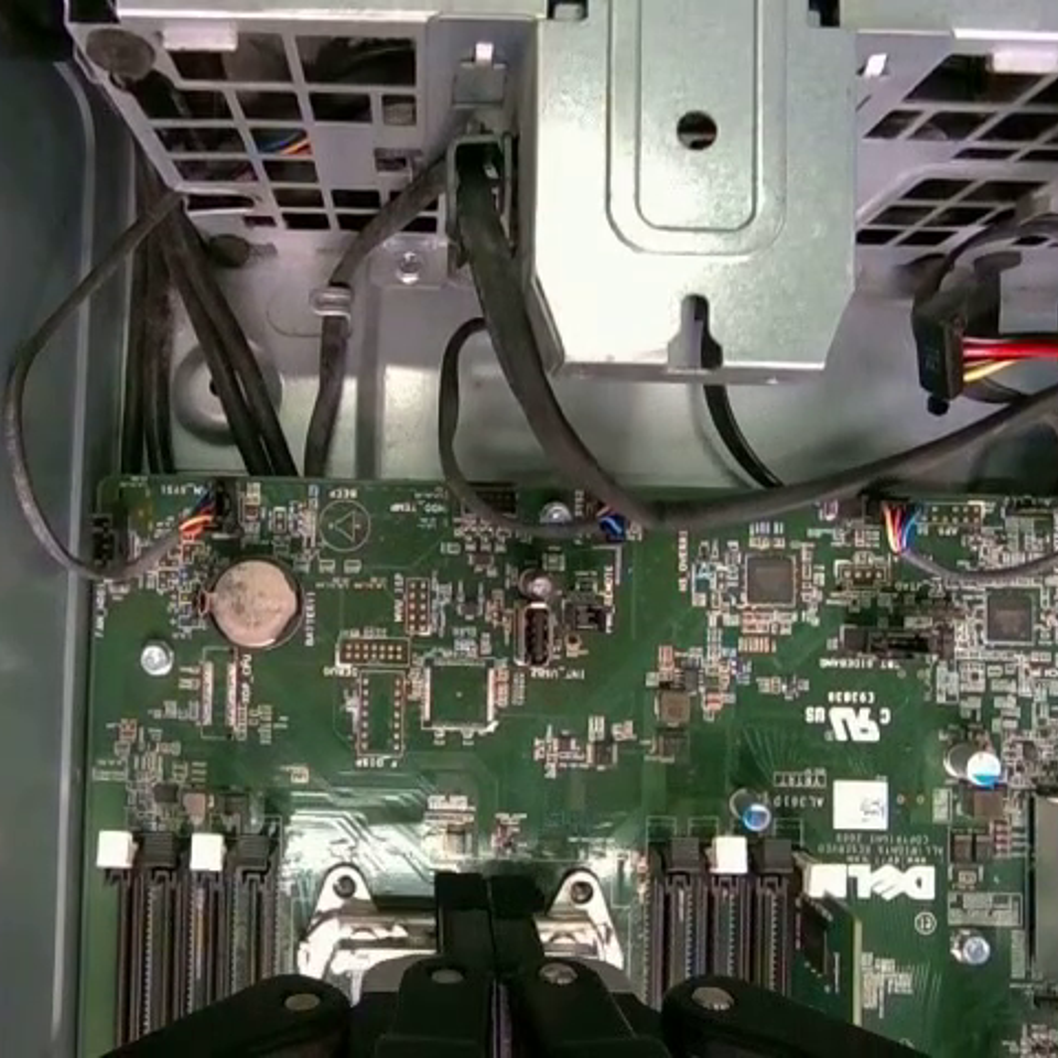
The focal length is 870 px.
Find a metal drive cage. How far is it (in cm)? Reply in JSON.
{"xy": [686, 177], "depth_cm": 12.8}
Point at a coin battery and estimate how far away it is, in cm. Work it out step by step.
Pixel: (254, 602)
Opposite edges: (223, 571), (286, 634)
Span in pixels = sqrt((286 - 223)^2 + (634 - 571)^2) = 89 px
Physical span: about 2.1 cm
Depth = focal length * physical span / span in pixels = 870 * 2.1 / 89 = 20.5 cm
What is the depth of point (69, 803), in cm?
20.2
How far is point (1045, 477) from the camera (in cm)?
22.5
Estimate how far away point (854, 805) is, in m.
0.206
